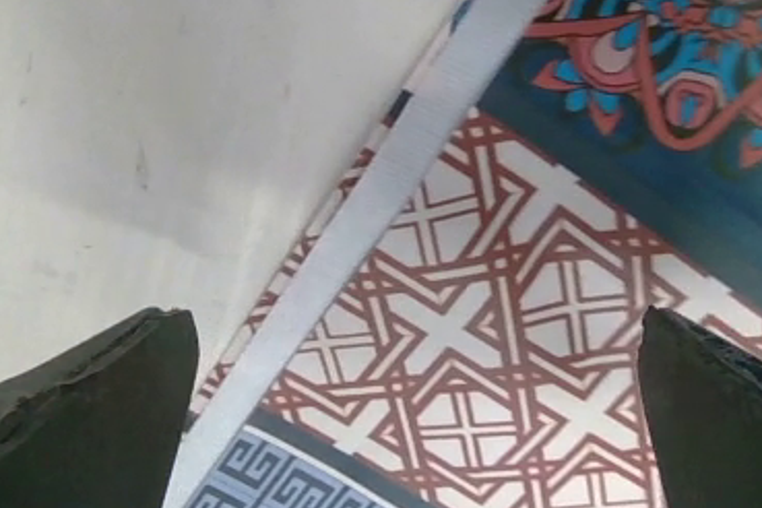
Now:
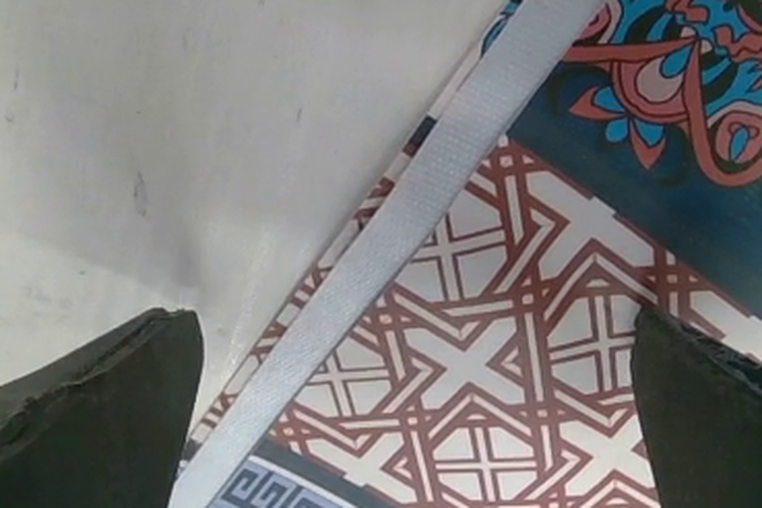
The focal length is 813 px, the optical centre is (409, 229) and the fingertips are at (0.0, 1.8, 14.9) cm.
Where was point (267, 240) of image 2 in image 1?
[259, 211]
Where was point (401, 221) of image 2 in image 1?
[382, 190]
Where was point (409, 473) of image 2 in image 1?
[396, 441]
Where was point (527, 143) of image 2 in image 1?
[495, 114]
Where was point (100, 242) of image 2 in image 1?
[105, 217]
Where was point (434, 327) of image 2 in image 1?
[414, 292]
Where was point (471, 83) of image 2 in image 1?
[443, 59]
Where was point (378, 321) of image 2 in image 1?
[362, 287]
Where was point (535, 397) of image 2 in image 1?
[511, 360]
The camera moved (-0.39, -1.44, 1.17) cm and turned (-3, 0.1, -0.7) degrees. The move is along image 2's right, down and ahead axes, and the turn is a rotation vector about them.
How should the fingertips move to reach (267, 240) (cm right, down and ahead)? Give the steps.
Match in image 1: (259, 211)
Lens distortion: small
Without the rotation = (259, 211) rotated by (3, -0.1, 0.7) degrees = (258, 166)
Shift in y = 166 - 240 = -74 px
Pixels from centre = 166 - 229 = -63 px
Depth = (focal length * move down - pixels from centre * move ahead) / shift = (813 * (-1.44) - (-63) * 1.17) / (-74) = (-1170.72 - (-73.71)) / (-74) = -1097.01 / (-74) = 14.8 cm
Right of the camera = (x - centre x) * depth / focal length = (267 - 409) * 14.8 / 813 = -2.6 cm
Down from the camera = (y - centre y) * depth / focal length = (240 - 229) * 14.8 / 813 = 0.2 cm
Offset = (right, down, depth) - fingertips = (-2.6, 0.2, 14.8) - (0.0, 1.8, 14.9) = (-2.6, -1.6, -0.1) cm
Would closing now pinch that exact spot? maybe
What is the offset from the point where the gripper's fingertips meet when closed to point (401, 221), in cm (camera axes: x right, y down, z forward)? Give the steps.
Match in image 1: (382, 190)
Lens distortion: small
Without the rotation = (382, 190) rotated by (3, -0.1, 0.7) degrees = (381, 147)
Shift in y = 147 - 221 = -74 px
Pixels from centre = 147 - 229 = -82 px
Depth = (focal length * move down - pixels from centre * move ahead) / shift = (813 * (-1.44) - (-82) * 1.17) / (-74) = (-1170.72 - (-95.94)) / (-74) = -1074.78 / (-74) = 14.5 cm
Right of the camera = (x - centre x) * depth / focal length = (401 - 409) * 14.5 / 813 = -0.1 cm
Down from the camera = (y - centre y) * depth / focal length = (221 - 229) * 14.5 / 813 = -0.1 cm
Offset = (right, down, depth) - fingertips = (-0.1, -0.1, 14.5) - (0.0, 1.8, 14.9) = (-0.1, -1.9, -0.4) cm
Would closing now pinch that exact spot? maybe
